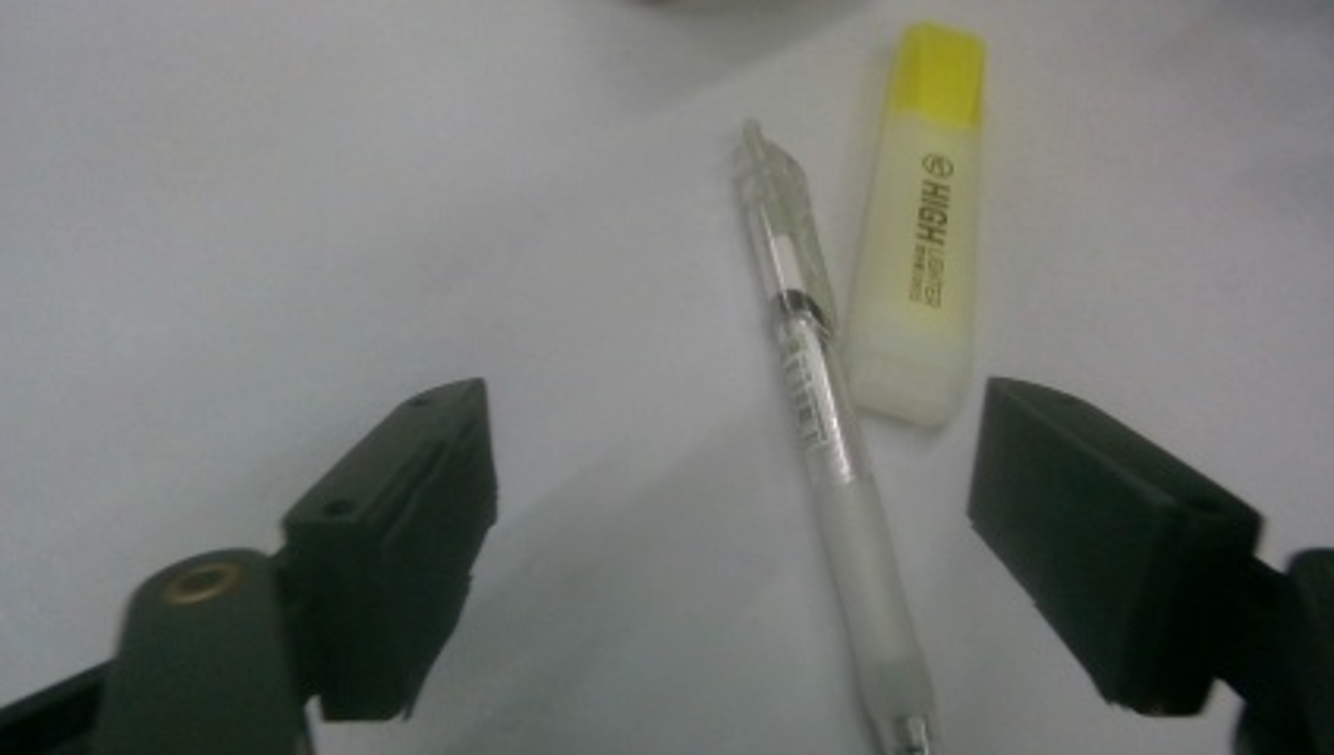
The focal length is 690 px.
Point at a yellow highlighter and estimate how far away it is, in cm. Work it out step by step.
Position in the image: (910, 316)
Endpoints: (865, 220), (975, 225)
Size in pixels = √((975 − 865)² + (225 − 220)²) = 110 px
Physical size ≈ 2.4 cm
Depth = focal length × physical size / size in pixels = 690 × 2.4 / 110 = 15.1 cm
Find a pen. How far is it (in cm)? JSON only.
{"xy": [895, 696], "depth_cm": 11.7}
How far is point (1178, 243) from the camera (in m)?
0.179
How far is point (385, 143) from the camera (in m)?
0.164
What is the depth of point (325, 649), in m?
0.064
